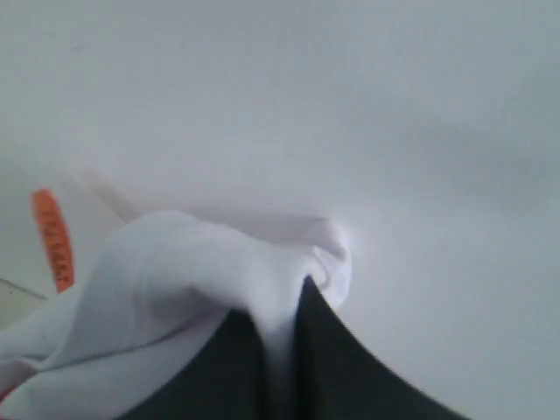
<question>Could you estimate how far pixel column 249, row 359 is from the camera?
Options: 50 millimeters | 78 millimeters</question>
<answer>78 millimeters</answer>
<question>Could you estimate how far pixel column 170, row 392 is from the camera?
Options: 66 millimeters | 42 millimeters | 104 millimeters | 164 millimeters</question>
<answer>66 millimeters</answer>
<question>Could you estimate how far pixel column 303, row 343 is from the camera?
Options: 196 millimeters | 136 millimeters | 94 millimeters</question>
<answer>94 millimeters</answer>
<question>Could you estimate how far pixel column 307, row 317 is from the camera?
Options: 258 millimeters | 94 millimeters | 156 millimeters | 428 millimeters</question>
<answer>94 millimeters</answer>
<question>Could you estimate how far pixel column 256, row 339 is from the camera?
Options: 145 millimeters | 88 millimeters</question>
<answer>88 millimeters</answer>
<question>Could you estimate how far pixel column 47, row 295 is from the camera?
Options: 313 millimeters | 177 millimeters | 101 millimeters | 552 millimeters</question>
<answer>313 millimeters</answer>
